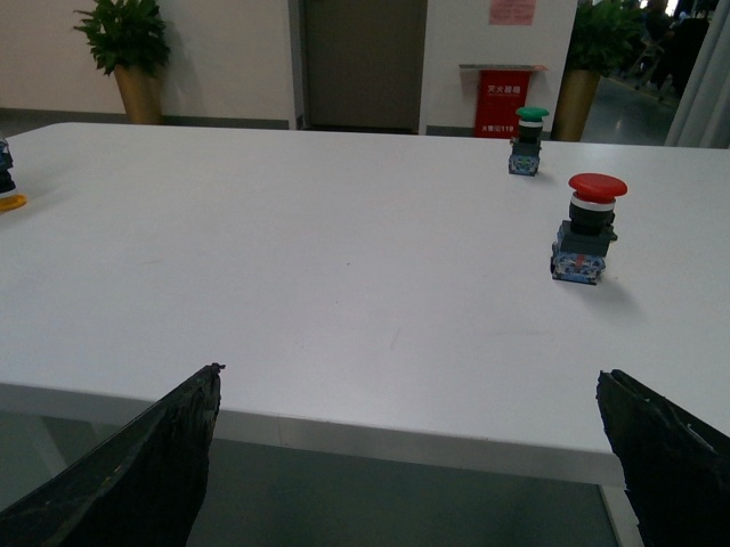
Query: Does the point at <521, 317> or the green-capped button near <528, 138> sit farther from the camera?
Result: green-capped button near <528, 138>
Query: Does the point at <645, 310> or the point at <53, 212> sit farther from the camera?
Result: point at <53, 212>
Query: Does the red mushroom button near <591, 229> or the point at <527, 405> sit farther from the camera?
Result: red mushroom button near <591, 229>
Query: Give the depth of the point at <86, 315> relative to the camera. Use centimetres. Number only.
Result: 30.3
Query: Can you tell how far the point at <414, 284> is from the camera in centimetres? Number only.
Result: 33.9
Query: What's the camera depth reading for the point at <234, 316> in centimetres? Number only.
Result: 30.2
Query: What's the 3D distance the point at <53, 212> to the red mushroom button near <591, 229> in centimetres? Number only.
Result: 49.2
